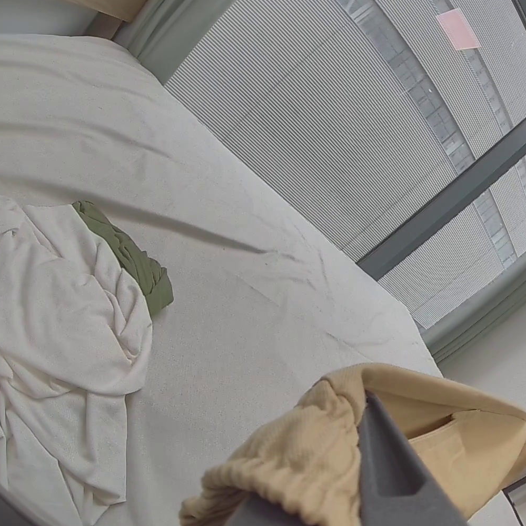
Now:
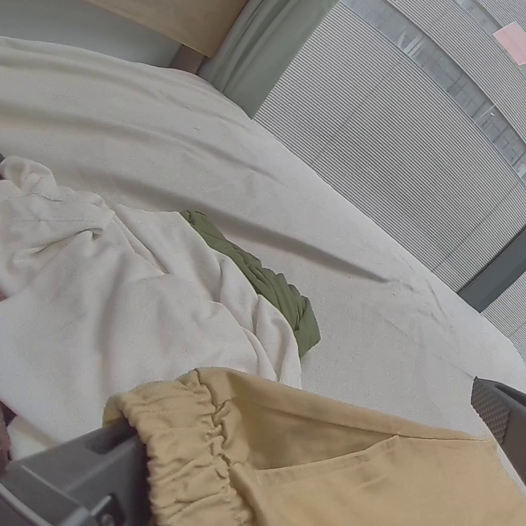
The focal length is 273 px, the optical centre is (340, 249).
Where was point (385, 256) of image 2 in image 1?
[274, 227]
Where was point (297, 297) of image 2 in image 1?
[156, 269]
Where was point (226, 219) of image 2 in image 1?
[112, 205]
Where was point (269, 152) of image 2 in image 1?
[172, 126]
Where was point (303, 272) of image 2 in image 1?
[174, 246]
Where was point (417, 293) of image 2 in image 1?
[299, 262]
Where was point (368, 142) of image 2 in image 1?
[278, 115]
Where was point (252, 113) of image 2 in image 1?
[164, 80]
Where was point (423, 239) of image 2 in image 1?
[326, 210]
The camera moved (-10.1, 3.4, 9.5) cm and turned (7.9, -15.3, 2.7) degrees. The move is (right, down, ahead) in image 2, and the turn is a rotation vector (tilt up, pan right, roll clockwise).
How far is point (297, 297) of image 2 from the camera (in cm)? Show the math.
In image 1: (156, 269)
Lens distortion: too large to triangulate
Estimated depth ≈ 24.2 cm
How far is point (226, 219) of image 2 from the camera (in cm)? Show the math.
In image 1: (112, 205)
Lens distortion: too large to triangulate
Estimated depth ≈ 30.5 cm
